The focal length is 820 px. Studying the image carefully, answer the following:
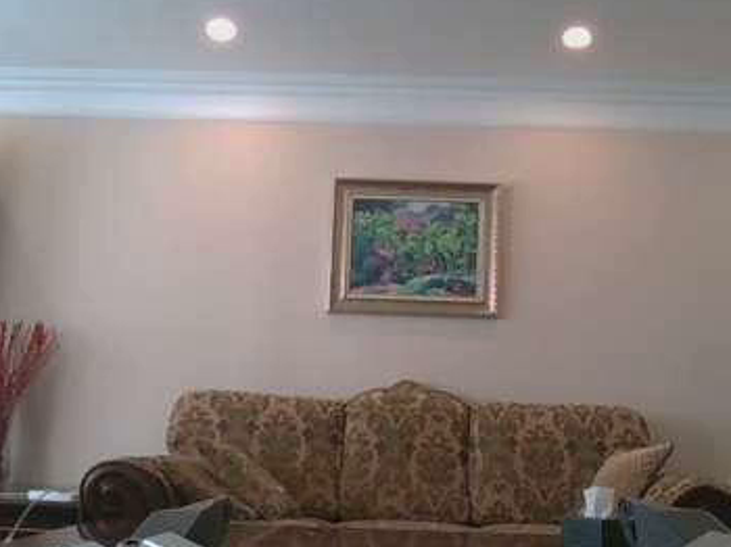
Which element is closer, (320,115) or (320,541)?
(320,541)

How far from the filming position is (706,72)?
3790 mm

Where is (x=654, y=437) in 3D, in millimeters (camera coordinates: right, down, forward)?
(1296, 736, 3578)

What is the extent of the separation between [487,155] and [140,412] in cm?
200.9

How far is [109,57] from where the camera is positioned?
3.91 m

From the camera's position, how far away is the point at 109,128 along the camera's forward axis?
13.140 feet

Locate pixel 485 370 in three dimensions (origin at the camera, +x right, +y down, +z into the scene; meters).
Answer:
(0.548, 0.447, 3.696)

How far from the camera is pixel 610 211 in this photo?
12.586ft

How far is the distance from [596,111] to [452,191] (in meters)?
0.81

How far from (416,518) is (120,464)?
46.11 inches

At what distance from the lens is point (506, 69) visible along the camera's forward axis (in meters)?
3.86

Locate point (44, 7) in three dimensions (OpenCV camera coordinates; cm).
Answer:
(-133.2, -110.4, 348.7)

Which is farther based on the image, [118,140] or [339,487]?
[118,140]

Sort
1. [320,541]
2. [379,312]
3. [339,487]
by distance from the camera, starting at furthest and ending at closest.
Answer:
1. [379,312]
2. [339,487]
3. [320,541]

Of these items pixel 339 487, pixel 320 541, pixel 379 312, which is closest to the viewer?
pixel 320 541

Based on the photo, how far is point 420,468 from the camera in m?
3.30

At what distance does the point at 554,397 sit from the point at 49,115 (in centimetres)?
275.3

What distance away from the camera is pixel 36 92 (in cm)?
403.1

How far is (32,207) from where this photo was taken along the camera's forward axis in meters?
3.93

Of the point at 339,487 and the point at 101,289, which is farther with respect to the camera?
the point at 101,289

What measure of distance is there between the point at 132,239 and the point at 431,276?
4.635 feet

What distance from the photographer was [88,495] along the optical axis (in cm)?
276.2

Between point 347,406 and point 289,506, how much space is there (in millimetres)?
602
